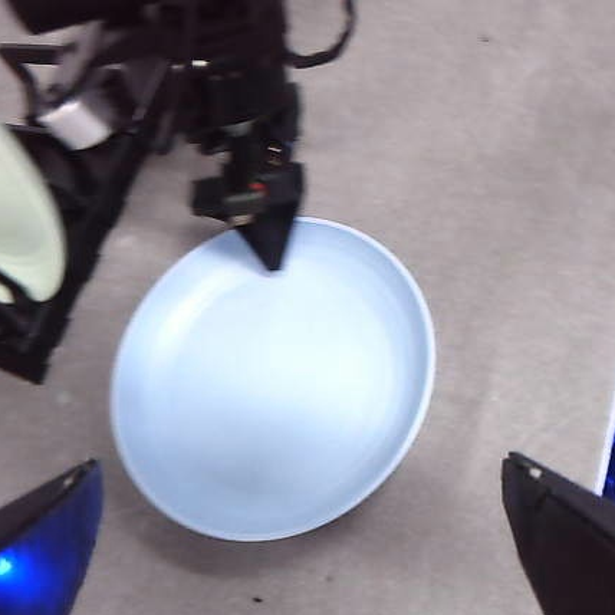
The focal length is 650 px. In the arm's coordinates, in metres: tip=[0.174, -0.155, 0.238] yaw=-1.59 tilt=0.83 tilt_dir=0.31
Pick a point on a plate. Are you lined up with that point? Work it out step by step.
Plate: pixel (272, 391)
Where the gripper would land if it went straight down: (457, 573)
Gap right in the image ≈ -0.101 m
Gap up in the image ≈ 0.108 m
Image right, in the arm's axes = (cos(yaw), sin(yaw)) = (cos(-1.59), sin(-1.59)) = (-0.019, -1.000)
Image up, in the arm's axes = (-sin(yaw), cos(yaw)) = (1.000, -0.019)
Move = gap right × image right + gap up × image up = -0.101 × (-0.019, -1.000) + 0.108 × (1.000, -0.019) = (0.110, 0.099) m
Goal = tip + move = (0.174, -0.155) + (0.110, 0.099) = (0.284, -0.056) m
Distance to move = √(0.110² + 0.099²) = 0.148 m
Lined up (within 0.02 m)? 0.148 ≥ 0.02, so no
